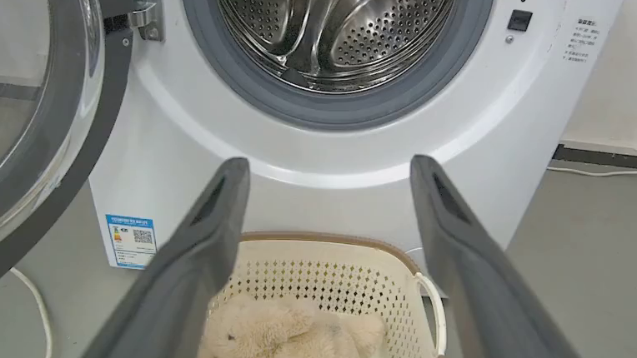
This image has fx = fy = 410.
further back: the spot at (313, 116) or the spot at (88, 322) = the spot at (88, 322)
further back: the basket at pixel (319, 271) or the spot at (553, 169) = the spot at (553, 169)
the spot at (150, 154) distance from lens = 54 centimetres
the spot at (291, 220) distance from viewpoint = 60 centimetres
